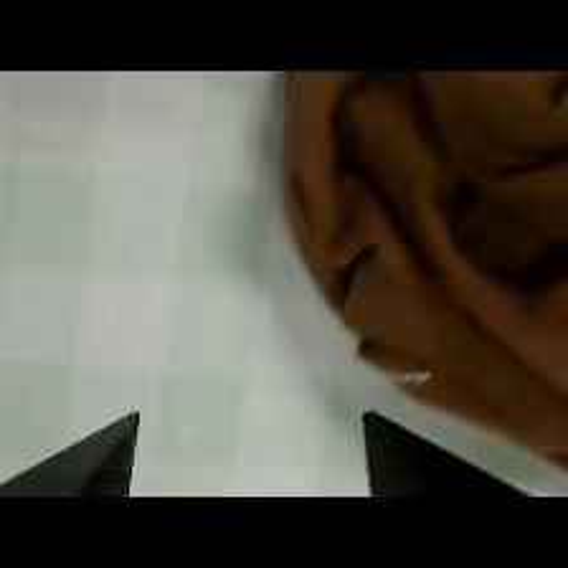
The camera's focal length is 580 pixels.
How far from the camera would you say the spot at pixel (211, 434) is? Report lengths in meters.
Roughly 0.280 m from the viewpoint.
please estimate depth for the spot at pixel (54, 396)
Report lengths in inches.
10.5 in.
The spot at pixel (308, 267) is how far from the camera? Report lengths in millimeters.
It's roughly 277 mm from the lens.
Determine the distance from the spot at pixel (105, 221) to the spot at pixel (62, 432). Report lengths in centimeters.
Roughly 9.9 cm.
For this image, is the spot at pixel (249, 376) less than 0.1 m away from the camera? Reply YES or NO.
NO
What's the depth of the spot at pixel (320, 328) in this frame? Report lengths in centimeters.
I'd estimate 28.2 cm.
